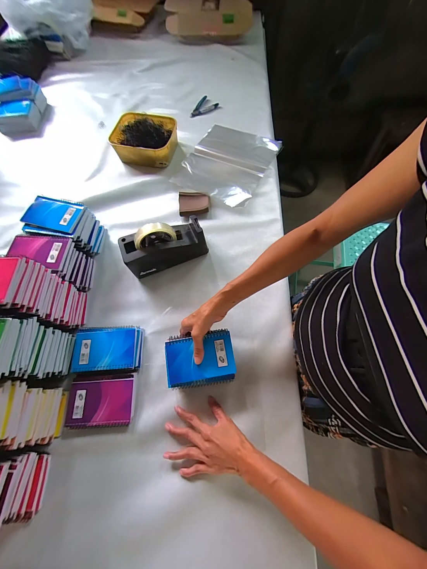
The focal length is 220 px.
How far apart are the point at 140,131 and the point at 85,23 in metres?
0.84

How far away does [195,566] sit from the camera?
1.205 feet

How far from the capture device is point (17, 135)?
0.83 metres

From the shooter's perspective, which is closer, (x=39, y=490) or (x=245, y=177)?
(x=39, y=490)

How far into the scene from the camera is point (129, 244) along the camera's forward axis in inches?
20.33

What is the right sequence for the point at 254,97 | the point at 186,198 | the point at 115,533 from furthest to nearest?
the point at 254,97 → the point at 186,198 → the point at 115,533

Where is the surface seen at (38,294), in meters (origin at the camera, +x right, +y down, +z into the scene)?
(-0.322, 0.019, 0.404)

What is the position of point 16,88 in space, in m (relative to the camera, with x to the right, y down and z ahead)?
(-0.727, -0.721, 0.808)

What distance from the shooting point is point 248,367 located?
19.32 inches

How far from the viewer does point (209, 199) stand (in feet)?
2.14

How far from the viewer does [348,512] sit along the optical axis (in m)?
0.28

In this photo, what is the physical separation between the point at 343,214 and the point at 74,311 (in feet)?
1.87

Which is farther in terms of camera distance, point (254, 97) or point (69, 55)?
point (69, 55)

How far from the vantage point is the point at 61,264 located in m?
0.49

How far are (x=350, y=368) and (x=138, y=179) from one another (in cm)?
75.0

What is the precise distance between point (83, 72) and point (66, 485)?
1.49 meters

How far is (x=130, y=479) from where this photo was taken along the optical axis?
41.9 cm

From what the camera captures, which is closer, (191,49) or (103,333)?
(103,333)

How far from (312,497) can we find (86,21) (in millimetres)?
1775

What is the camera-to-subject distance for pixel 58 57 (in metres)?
0.99

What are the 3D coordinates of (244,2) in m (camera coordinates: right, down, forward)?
(0.148, -1.359, 1.058)

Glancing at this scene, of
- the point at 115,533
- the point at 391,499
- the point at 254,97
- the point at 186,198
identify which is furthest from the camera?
the point at 391,499

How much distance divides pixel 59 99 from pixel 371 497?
89.62 inches
